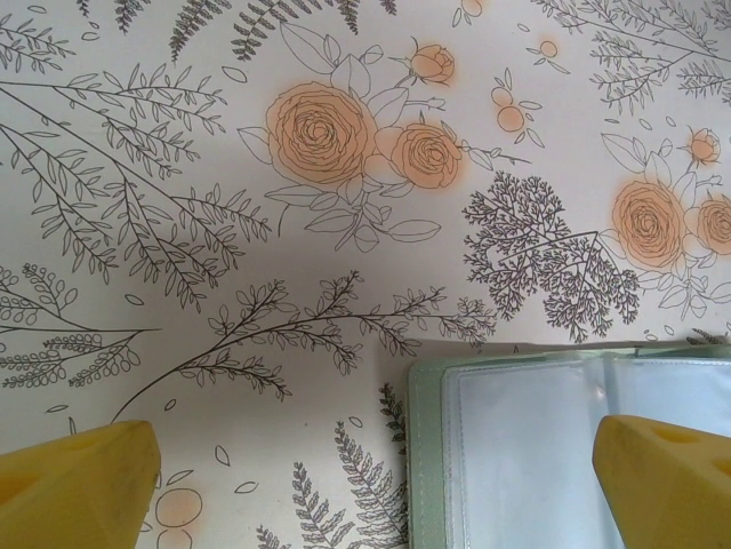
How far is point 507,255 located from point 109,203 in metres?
0.141

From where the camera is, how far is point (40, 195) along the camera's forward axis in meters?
0.134

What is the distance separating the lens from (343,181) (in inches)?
6.31

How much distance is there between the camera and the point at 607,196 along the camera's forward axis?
0.190 metres

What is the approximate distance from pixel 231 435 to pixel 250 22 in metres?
0.144

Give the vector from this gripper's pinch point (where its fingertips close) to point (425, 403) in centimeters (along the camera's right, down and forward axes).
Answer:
(1.6, 0.7, 5.0)

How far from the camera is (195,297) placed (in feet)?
0.463

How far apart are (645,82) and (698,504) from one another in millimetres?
201

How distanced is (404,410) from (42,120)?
0.488ft

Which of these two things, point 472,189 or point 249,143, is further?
point 472,189

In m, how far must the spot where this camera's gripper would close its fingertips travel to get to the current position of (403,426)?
0.062

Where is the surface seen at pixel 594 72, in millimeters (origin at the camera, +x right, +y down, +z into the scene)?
(102, -92, 200)

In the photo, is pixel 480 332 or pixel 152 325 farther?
pixel 480 332

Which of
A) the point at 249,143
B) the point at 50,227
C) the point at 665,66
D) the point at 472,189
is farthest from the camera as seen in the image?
the point at 665,66

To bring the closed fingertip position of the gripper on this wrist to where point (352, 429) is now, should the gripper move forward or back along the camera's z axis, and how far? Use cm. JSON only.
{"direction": "forward", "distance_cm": 5.3}

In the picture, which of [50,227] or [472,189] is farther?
[472,189]

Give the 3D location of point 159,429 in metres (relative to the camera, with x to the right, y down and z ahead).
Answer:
(-0.063, 0.046, 0.132)

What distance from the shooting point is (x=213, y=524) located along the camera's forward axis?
132 millimetres

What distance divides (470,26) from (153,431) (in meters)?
0.193

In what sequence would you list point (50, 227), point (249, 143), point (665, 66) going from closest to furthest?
point (50, 227)
point (249, 143)
point (665, 66)

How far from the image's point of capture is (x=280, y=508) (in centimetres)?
13.8

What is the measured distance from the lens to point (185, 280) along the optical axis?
141 millimetres

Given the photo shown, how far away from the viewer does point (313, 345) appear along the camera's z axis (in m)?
0.148

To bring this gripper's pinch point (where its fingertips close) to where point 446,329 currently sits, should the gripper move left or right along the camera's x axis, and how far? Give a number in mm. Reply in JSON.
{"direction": "right", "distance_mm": 26}

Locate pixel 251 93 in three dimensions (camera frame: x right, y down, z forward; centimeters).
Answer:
(-4.2, -6.4, 15.7)

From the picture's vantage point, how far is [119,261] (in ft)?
0.449

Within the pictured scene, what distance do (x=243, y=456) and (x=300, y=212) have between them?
3.20 inches
